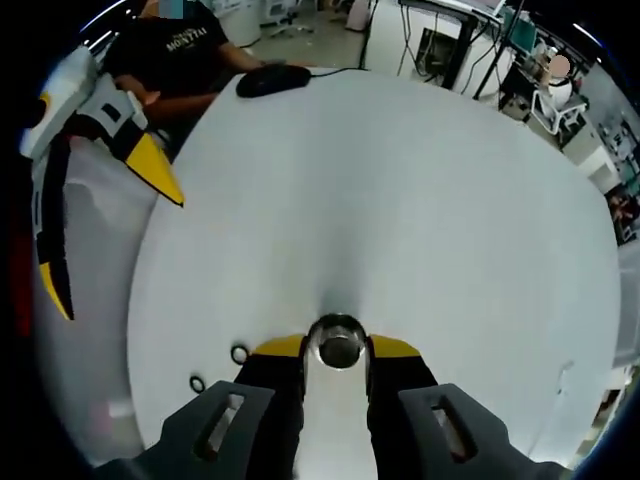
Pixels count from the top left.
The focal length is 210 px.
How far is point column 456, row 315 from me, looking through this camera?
~14.9 cm
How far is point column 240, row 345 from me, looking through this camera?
~14.6 cm
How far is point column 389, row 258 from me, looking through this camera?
~16.6 cm
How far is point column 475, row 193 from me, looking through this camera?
~18.4 cm
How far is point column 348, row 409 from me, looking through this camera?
~12.9 cm
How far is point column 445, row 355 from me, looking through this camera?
~13.9 cm
